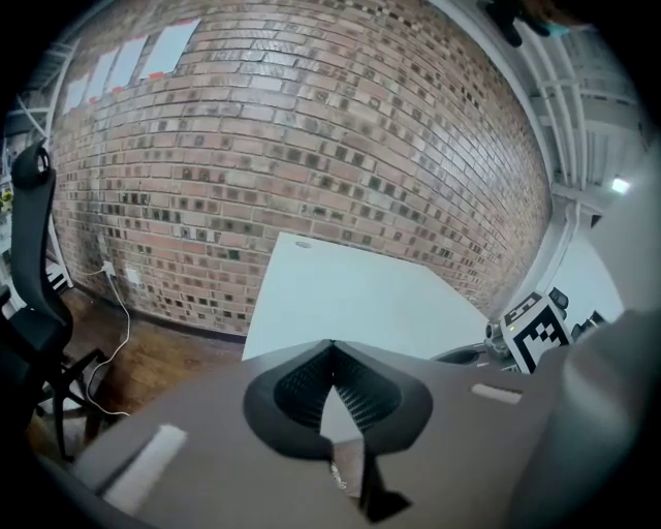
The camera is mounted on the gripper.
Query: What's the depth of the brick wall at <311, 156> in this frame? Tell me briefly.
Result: The depth of the brick wall at <311, 156> is 0.489 metres.
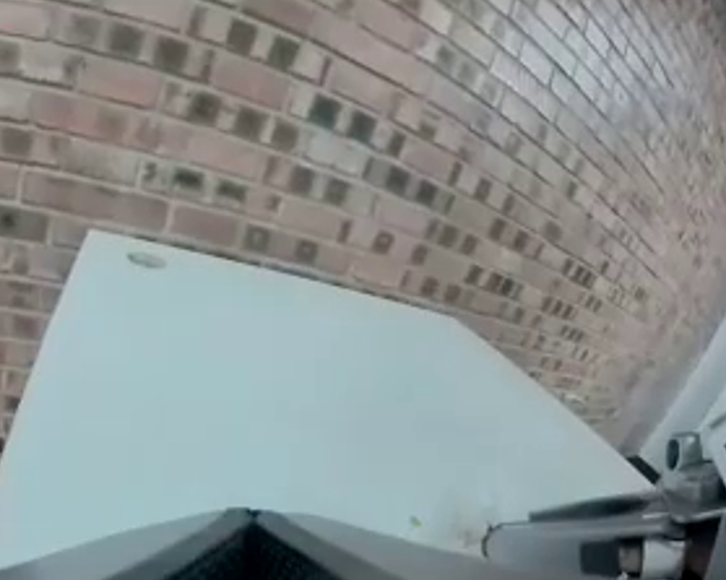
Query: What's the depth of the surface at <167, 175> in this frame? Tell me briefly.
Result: The depth of the surface at <167, 175> is 0.538 metres.
